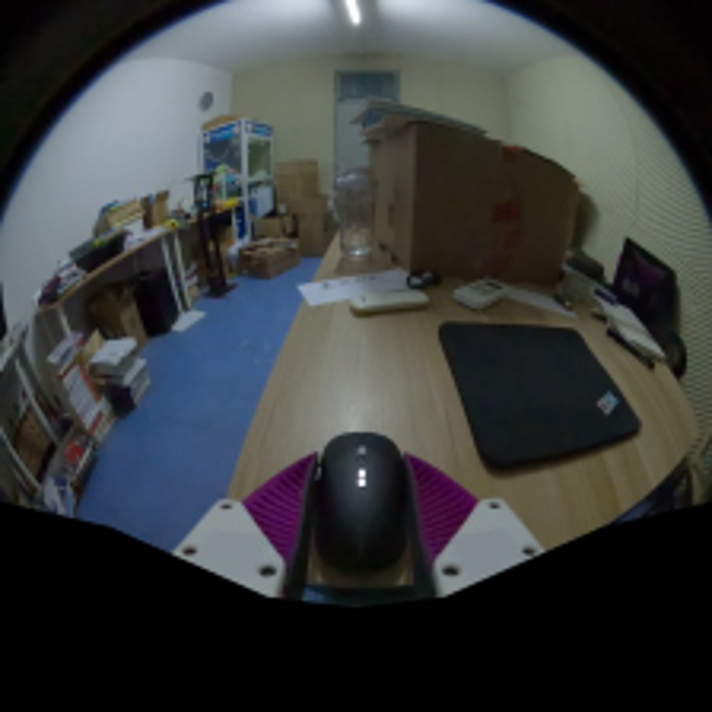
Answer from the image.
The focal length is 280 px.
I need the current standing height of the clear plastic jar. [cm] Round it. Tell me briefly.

The clear plastic jar rises 19 centimeters from the table.

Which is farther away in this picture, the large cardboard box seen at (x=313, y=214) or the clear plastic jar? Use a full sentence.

Of the large cardboard box seen at (x=313, y=214) and the clear plastic jar, the camera is farther from the large cardboard box.

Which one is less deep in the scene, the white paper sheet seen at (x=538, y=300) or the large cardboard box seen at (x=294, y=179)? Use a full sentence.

Between the white paper sheet seen at (x=538, y=300) and the large cardboard box seen at (x=294, y=179), the one that comes first in depth is the white paper sheet.

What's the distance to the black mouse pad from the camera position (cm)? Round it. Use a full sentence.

Along the camera's viewing axis, the black mouse pad is 24 centimeters out.

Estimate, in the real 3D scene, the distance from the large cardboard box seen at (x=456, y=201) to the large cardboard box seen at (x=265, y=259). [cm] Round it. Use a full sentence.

The direct distance between the large cardboard box seen at (x=456, y=201) and the large cardboard box seen at (x=265, y=259) works out to 236 centimeters.

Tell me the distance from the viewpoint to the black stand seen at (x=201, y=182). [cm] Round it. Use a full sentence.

From the lens, the black stand seen at (x=201, y=182) is about 181 centimeters away.

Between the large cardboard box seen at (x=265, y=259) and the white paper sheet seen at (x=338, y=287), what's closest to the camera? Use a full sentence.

Looking at the large cardboard box seen at (x=265, y=259) and the white paper sheet seen at (x=338, y=287), what sits nearer the lens is the white paper sheet.

